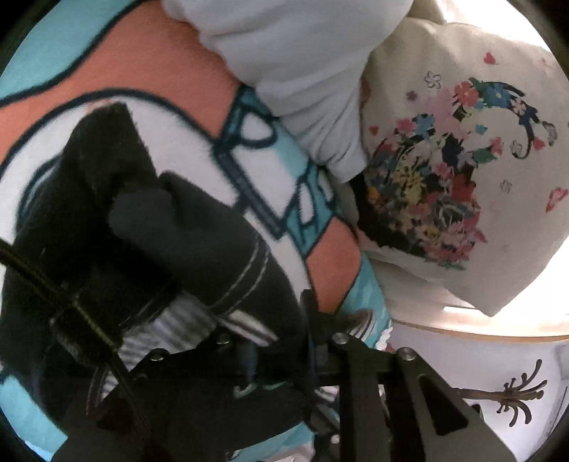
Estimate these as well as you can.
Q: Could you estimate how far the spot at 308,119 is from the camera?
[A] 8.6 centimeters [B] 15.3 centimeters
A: B
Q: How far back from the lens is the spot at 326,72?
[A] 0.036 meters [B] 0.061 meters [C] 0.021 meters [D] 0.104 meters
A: D
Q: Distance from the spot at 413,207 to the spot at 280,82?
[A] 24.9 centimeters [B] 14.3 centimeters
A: B
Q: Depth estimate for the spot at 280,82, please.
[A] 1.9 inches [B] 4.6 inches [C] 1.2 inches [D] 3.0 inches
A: B
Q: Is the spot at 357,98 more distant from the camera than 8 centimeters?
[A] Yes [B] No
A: A
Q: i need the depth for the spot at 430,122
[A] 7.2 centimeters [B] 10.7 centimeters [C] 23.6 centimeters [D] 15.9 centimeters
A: B
